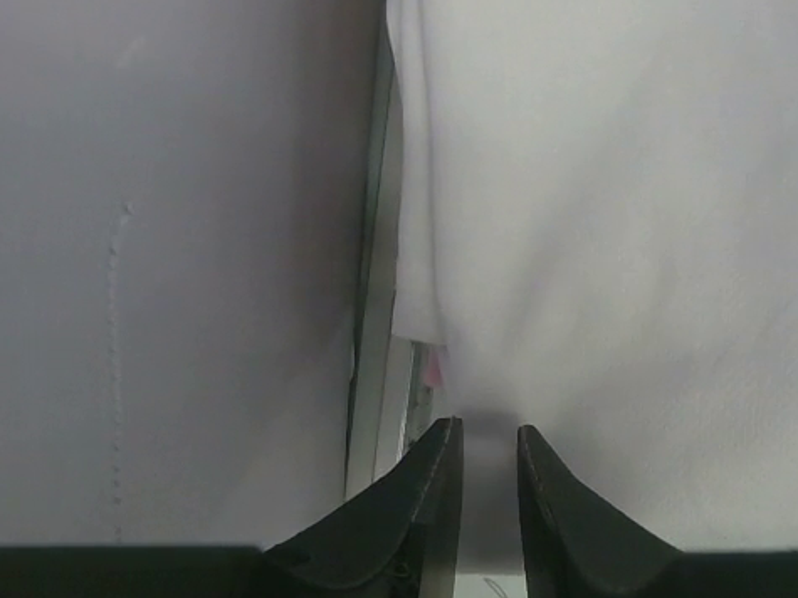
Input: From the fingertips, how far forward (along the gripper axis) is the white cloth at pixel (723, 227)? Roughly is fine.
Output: 4 cm.
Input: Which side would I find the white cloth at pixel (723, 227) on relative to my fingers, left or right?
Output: Right.
